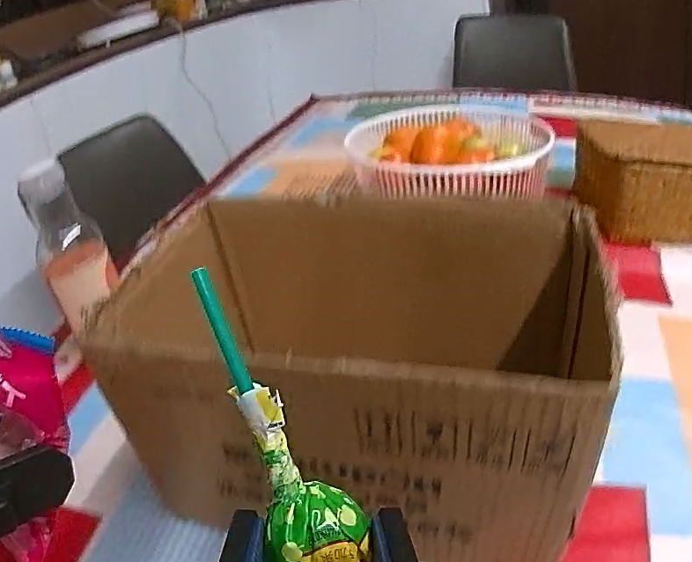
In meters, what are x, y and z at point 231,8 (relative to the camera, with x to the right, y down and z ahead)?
(-0.411, -1.058, 1.860)

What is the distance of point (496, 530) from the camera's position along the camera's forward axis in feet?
0.720

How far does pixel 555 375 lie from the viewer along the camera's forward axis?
1.081 ft

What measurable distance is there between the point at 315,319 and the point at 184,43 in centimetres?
151.1

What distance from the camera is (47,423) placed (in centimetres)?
12.6

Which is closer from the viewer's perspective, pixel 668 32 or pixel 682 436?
pixel 682 436

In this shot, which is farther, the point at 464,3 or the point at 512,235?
the point at 464,3

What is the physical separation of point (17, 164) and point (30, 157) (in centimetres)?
4.1

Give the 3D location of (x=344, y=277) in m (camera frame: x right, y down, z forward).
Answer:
(-0.001, -0.002, 0.348)

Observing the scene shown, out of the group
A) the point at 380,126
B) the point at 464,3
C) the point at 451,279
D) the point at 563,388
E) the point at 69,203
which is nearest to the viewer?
the point at 563,388

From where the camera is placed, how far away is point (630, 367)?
1.238ft

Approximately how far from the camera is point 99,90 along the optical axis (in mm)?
1240

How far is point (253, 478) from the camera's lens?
0.823 feet

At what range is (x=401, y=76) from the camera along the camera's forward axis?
197.3 centimetres

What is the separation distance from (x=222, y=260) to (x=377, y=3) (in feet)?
5.921

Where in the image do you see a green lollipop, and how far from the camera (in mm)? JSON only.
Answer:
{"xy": [313, 539], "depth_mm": 103}

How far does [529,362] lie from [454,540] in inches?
5.64

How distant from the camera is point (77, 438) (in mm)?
392
